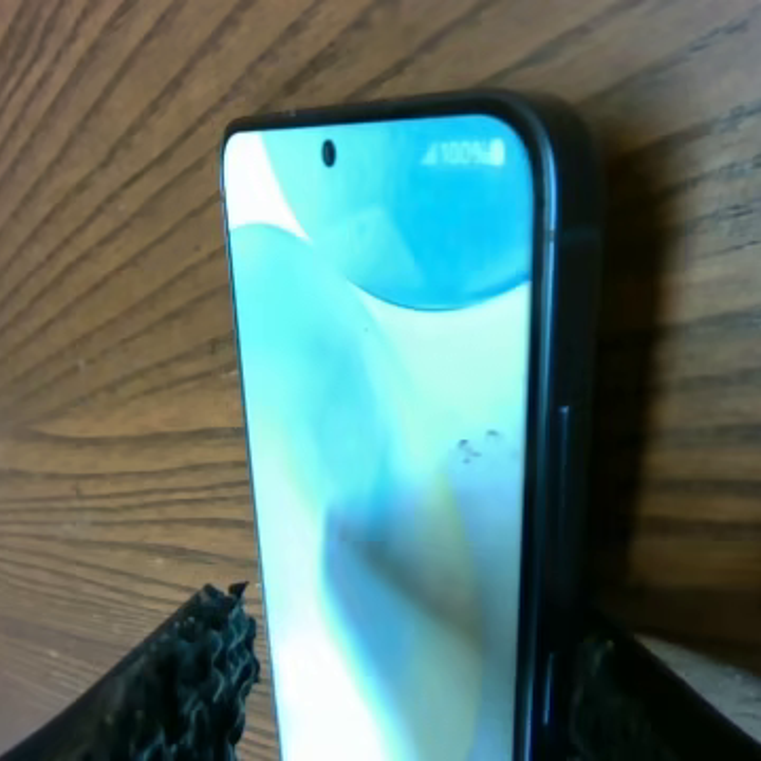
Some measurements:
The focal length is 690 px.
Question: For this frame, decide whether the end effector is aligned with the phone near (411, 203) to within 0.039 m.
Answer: No.

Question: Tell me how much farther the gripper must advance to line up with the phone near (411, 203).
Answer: 1.2 cm.

